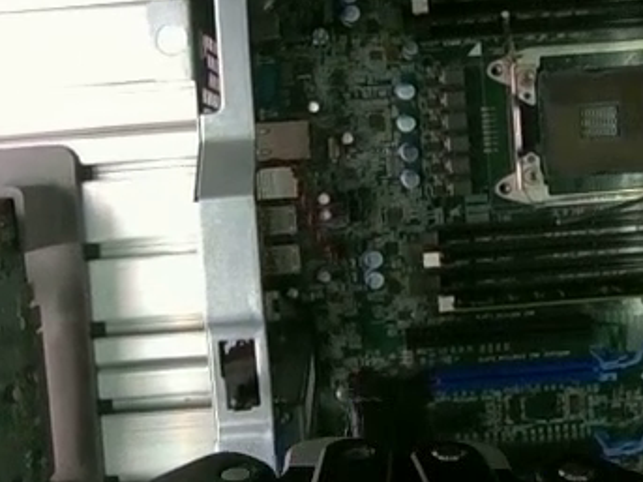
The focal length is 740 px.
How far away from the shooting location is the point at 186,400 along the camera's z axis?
38.5 centimetres

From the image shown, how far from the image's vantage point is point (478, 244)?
0.348m

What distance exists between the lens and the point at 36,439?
352mm

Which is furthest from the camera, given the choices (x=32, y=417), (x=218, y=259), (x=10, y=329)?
(x=32, y=417)

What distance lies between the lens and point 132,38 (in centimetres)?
36.5

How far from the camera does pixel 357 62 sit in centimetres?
34.3

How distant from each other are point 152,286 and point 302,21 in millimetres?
151

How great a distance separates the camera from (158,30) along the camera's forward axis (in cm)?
21.2

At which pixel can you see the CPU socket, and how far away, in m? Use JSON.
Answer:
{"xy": [602, 115], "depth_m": 0.341}

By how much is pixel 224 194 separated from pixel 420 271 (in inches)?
6.64

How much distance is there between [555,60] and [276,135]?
0.452 ft

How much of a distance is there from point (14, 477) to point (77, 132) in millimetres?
162

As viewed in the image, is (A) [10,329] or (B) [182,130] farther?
(B) [182,130]

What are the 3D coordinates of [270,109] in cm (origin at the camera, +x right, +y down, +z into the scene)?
(-2.3, -6.2, 34.3)

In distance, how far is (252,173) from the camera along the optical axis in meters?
0.208

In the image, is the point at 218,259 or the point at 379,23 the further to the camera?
the point at 379,23

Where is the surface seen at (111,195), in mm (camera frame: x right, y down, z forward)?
(-105, -23, 375)

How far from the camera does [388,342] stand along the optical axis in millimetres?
358
